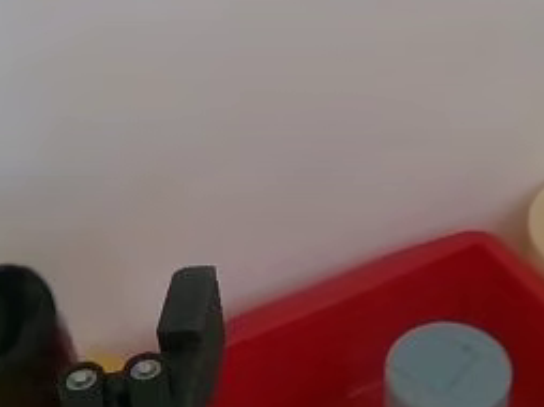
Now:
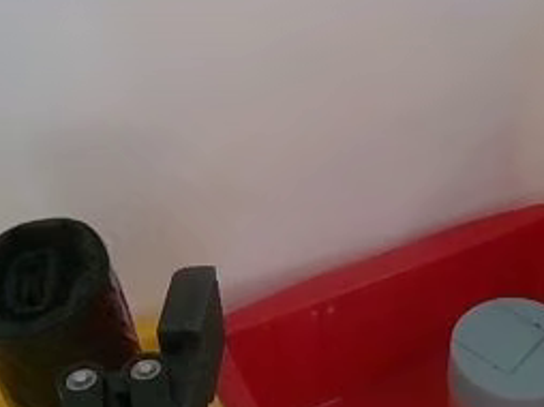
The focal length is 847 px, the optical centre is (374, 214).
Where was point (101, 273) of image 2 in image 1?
[48, 315]
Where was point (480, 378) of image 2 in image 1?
[415, 399]
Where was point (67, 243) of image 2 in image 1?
[13, 288]
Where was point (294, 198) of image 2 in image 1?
[232, 234]
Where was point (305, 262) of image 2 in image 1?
[243, 295]
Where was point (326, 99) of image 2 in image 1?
[260, 140]
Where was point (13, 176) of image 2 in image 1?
out of view
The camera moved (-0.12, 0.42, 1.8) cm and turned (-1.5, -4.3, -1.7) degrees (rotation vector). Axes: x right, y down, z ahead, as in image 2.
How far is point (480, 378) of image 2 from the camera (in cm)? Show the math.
Match in image 1: (415, 399)
Lens distortion: small
With the camera's turn undone = (415, 399) rotated by (1.5, 4.3, 1.7) degrees = (473, 379)
Shift in x = 473 - 480 = -7 px, too small to triangulate
Depth ≈ 30.7 cm
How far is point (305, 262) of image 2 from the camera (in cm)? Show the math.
Match in image 1: (243, 295)
Lens distortion: small
With the camera's turn undone = (243, 295) rotated by (1.5, 4.3, 1.7) degrees = (306, 269)
Shift in y = 269 - 262 = 7 px, too small to triangulate
Depth ≈ 36.4 cm
